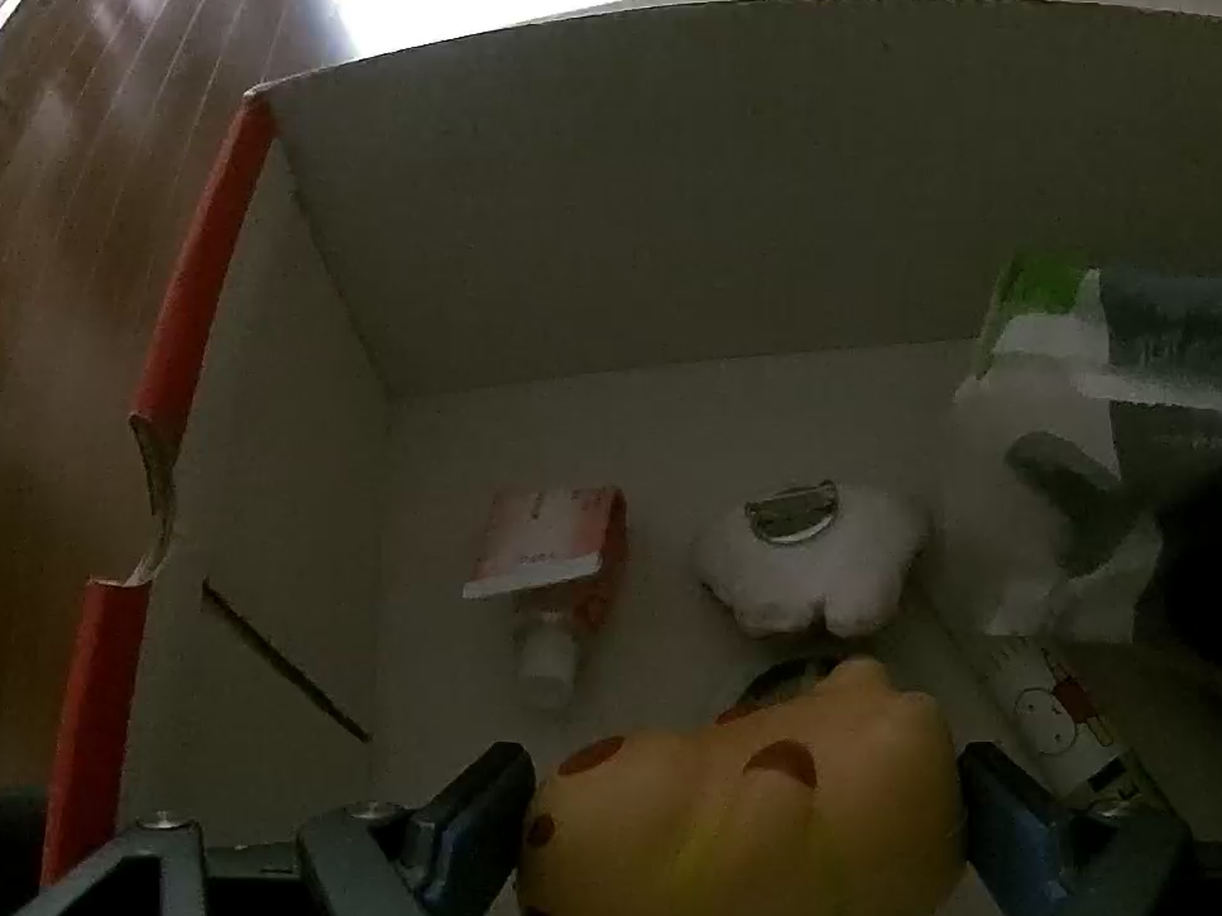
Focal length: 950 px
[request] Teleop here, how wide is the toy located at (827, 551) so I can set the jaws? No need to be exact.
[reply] I'd say 5 centimeters.
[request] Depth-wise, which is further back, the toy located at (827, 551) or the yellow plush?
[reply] The toy, I'd say.
